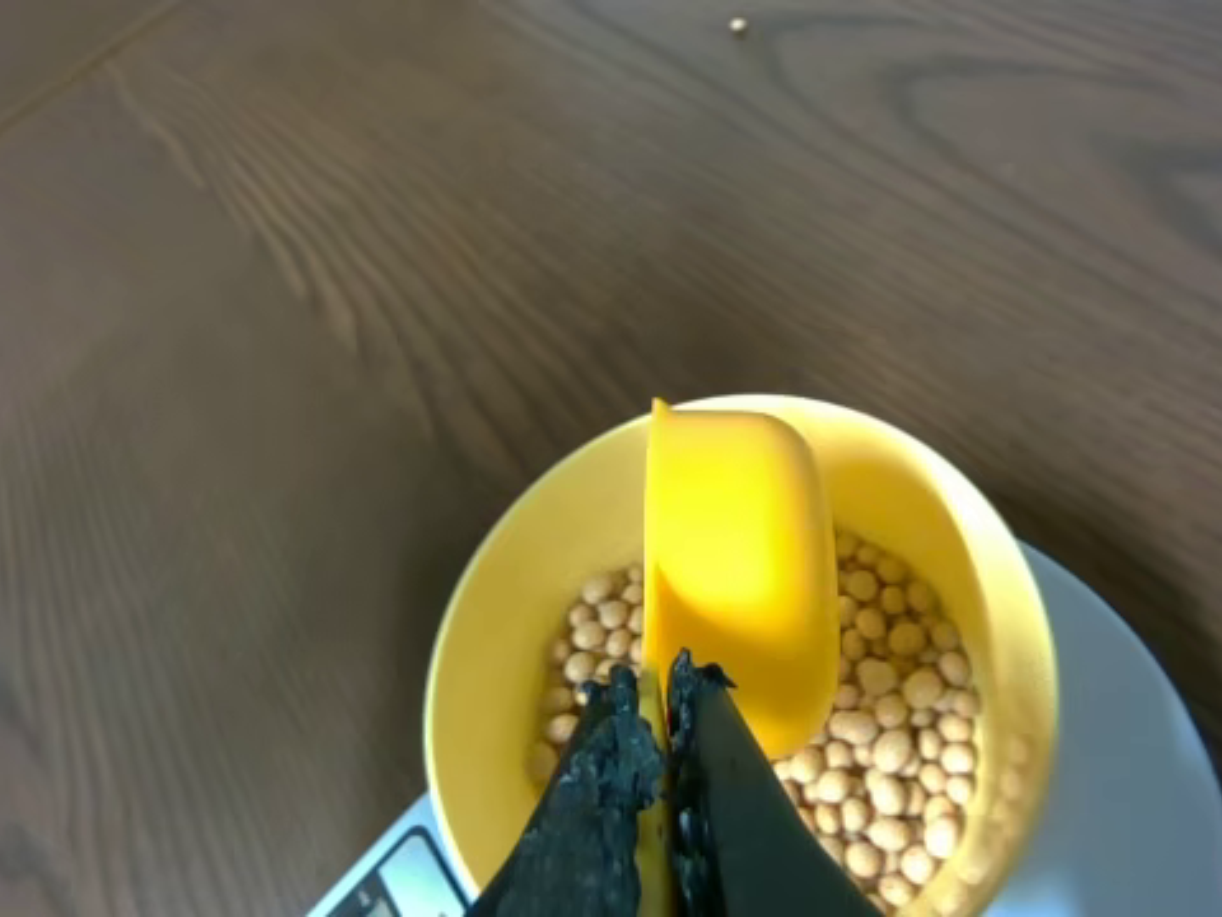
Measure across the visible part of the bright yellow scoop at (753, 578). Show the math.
Actual size ~ 2.9 cm
Edge pixels: (647, 578), (833, 578)
Apparent size = 833 - 647 = 186 px
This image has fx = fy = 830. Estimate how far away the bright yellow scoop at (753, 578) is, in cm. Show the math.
Depth = focal length * actual size / apparent size = 830 * 2.9 / 186 = 12.9 cm
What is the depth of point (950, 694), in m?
0.167
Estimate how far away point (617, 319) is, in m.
0.327
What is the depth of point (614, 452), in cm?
18.3
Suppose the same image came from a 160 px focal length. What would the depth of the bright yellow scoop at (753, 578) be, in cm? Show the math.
Depth = focal length * actual size / apparent size = 160 * 2.9 / 186 = 2.5 cm
